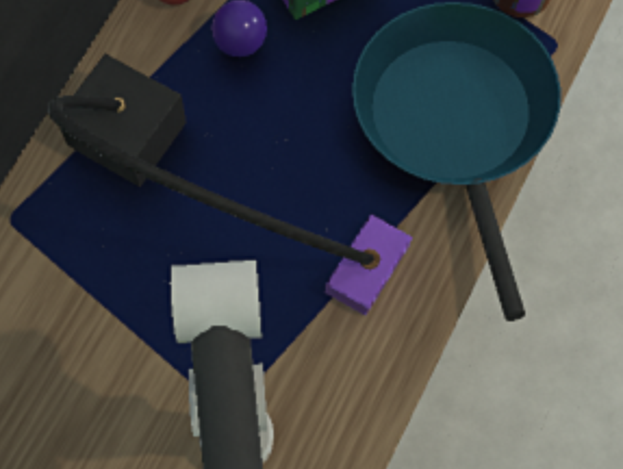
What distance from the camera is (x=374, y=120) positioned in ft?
3.934

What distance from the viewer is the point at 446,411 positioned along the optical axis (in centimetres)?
185.5

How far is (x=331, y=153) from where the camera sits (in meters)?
1.185

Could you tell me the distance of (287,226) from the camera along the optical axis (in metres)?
0.993

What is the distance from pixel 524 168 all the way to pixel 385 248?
207 mm

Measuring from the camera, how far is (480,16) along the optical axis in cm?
121.9

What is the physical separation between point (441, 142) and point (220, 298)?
1.731ft

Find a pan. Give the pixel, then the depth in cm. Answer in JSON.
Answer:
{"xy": [461, 107], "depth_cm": 120.9}

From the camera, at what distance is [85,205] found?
1.150m

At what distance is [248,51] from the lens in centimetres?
119.7

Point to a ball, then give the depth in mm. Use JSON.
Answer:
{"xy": [239, 29], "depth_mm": 1176}

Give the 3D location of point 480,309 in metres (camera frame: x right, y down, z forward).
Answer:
(0.330, 0.148, 1.935)

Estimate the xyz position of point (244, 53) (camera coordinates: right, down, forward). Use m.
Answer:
(-0.083, -0.219, 1.199)

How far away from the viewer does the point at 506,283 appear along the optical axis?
1056mm
